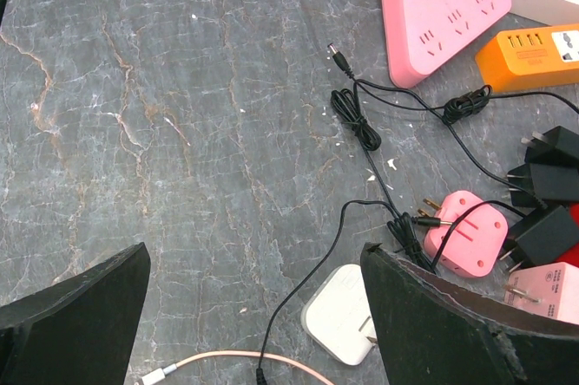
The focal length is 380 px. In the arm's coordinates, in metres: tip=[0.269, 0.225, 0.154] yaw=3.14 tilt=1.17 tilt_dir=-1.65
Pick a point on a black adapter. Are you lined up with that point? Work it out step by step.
Black adapter: at (550, 181)
Spot straight below the gripper: (223, 282)
Offset right in the picture ≈ 0.281 m
Offset up in the picture ≈ 0.087 m
Picture right, in the arm's axes = (cos(yaw), sin(yaw)) = (cos(3.14), sin(3.14)) = (-1.000, 0.002)
Picture up, in the arm's axes = (-sin(yaw), cos(yaw)) = (-0.002, -1.000)
Move = offset right × picture right + offset up × picture up = 0.281 × (-1.000, 0.002) + 0.087 × (-0.002, -1.000) = (-0.281, -0.086) m
New position = tip + move = (0.269, 0.225) + (-0.281, -0.086) = (-0.012, 0.139) m
Distance to move = √((-0.281)² + (-0.086)²) = 0.294 m
Lined up (within 0.02 m)? 0.294 ≥ 0.02, so no
